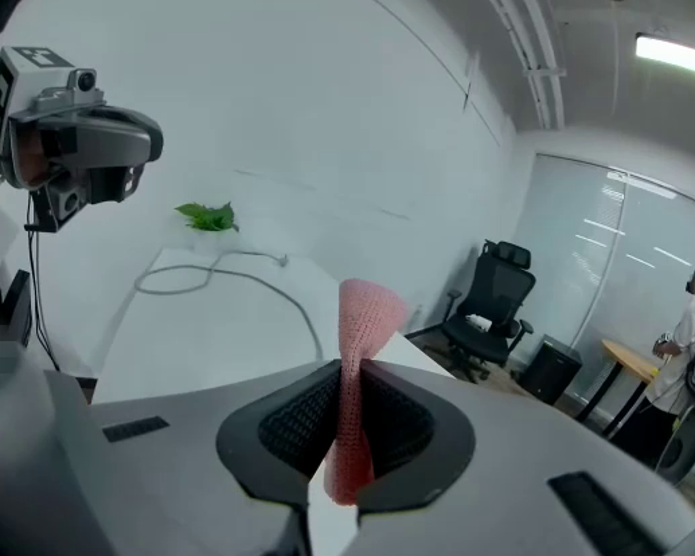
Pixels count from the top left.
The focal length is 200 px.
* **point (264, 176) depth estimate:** 69.6 centimeters
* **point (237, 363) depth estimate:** 30.6 centimeters
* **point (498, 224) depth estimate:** 202.6 centimeters
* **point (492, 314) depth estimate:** 149.9 centimeters
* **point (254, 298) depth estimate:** 49.9 centimeters
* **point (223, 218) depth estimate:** 63.7 centimeters
